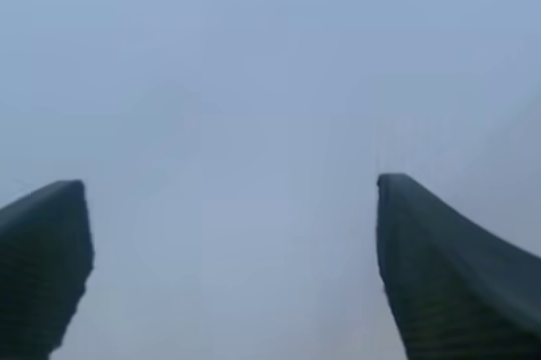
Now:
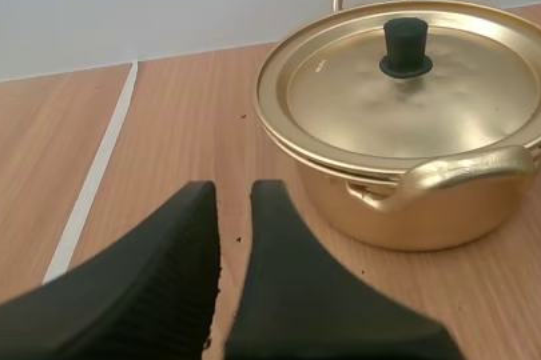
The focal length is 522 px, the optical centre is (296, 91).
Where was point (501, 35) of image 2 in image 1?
out of view
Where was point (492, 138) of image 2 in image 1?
out of view
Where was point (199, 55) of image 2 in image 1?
out of view
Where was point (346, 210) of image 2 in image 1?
out of view
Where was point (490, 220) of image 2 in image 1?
out of view
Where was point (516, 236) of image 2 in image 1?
out of view
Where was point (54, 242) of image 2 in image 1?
out of view
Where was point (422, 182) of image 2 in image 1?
out of view
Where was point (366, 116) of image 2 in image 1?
out of view
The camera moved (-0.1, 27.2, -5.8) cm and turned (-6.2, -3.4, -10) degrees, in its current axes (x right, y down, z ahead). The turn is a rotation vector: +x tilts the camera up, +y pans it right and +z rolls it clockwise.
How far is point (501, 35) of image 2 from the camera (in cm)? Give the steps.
Match in image 1: out of view, so can't triangulate
Depth by eye ≈ 30.7 cm
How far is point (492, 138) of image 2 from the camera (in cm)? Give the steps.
Match in image 1: out of view, so can't triangulate
Depth by eye ≈ 23.4 cm
